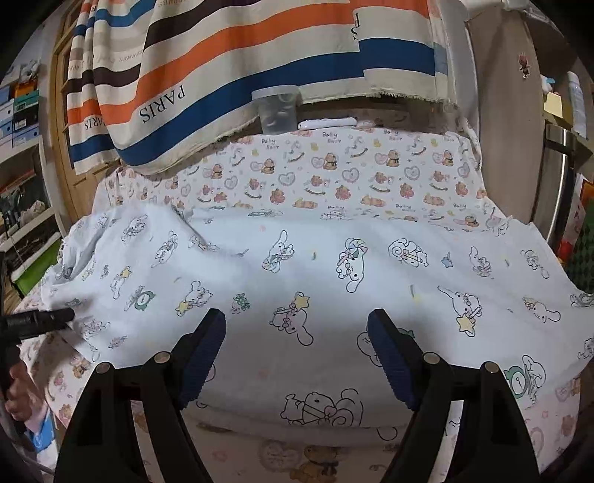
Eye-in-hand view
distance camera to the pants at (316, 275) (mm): 242
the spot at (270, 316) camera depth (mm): 200
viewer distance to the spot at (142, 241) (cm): 31
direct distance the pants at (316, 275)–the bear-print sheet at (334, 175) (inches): 11
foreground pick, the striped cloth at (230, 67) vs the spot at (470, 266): spot at (470, 266)
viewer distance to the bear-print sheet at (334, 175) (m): 0.44
